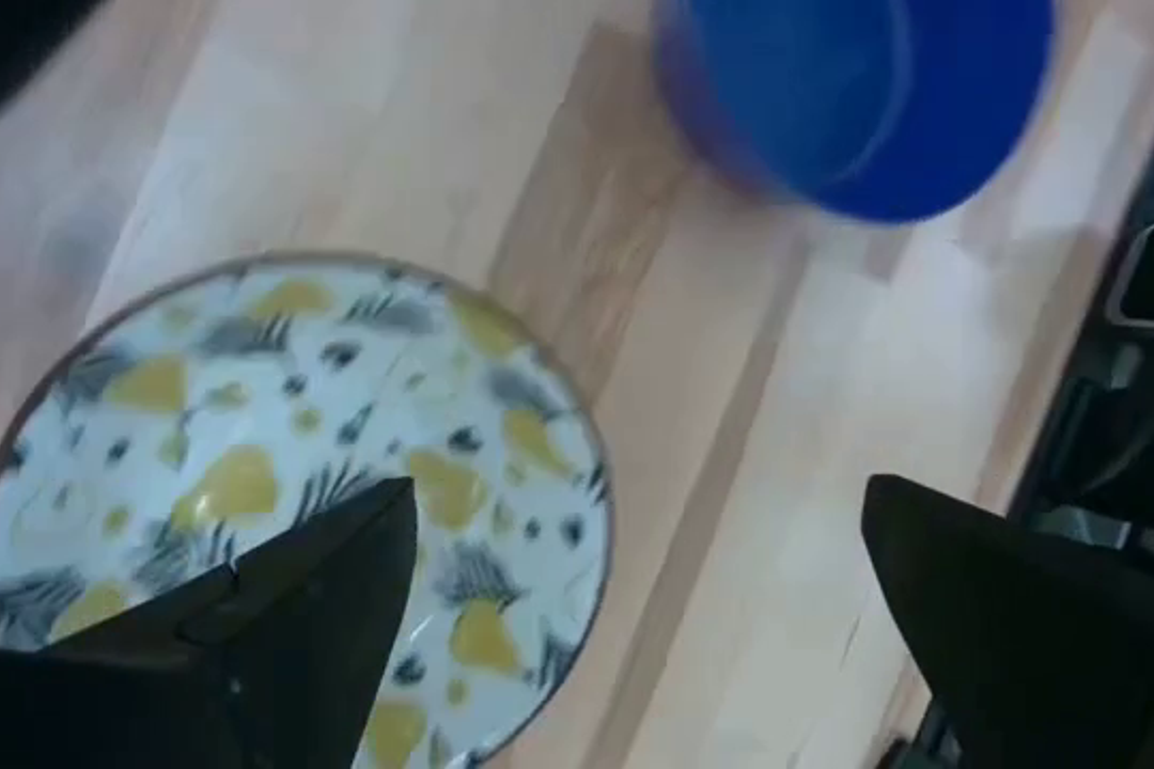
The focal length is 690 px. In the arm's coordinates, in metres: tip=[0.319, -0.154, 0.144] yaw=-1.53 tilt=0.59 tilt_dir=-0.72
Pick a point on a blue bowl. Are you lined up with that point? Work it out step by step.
Blue bowl: pixel (853, 103)
Where the gripper would land: (507, 485)
Offset right in the image: about 0.123 m
Offset up in the image: about 0.126 m
Image right, in the arm's axes = (cos(yaw), sin(yaw)) = (cos(-1.53), sin(-1.53)) = (0.041, -0.999)
Image up, in the arm's axes = (-sin(yaw), cos(yaw)) = (0.999, 0.041)
Move = offset right * image right + offset up * image up = 0.123 * (0.041, -0.999) + 0.126 * (0.999, 0.041) = (0.131, -0.118) m
Target = tip + move = (0.319, -0.154) + (0.131, -0.118) = (0.450, -0.272) m
Distance to move = sqrt(0.131^2 + (-0.118)^2) = 0.176 m
Lined up (within 0.02 m)? 0.176 >= 0.02, so no
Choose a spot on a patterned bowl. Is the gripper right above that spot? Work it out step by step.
Patterned bowl: pixel (204, 460)
Where the gripper would land: (507, 485)
Offset right in the image: about -0.070 m
Offset up in the image: about 0.006 m
Image right, in the arm's axes = (cos(yaw), sin(yaw)) = (cos(-1.53), sin(-1.53)) = (0.041, -0.999)
Image up, in the arm's axes = (-sin(yaw), cos(yaw)) = (0.999, 0.041)
Move = offset right * image right + offset up * image up = -0.070 * (0.041, -0.999) + 0.006 * (0.999, 0.041) = (0.003, 0.070) m
Target = tip + move = (0.319, -0.154) + (0.003, 0.070) = (0.322, -0.084) m
Distance to move = sqrt(0.003^2 + 0.070^2) = 0.070 m
Lined up (within 0.02 m)? 0.070 >= 0.02, so no
